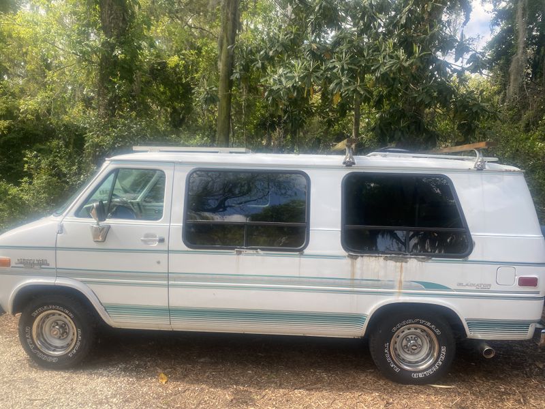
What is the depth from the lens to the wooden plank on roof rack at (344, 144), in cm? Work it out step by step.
Edges: (332, 149), (357, 140)
True size across the view ≈ 25.5 cm
Apparent size = √((357 - 332)² + (149 - 140)²) = 27 px
Focal length ≈ 430 px
Distance = focal length · true size / apparent size = 430 · 25.5 / 27 = 406.1 cm
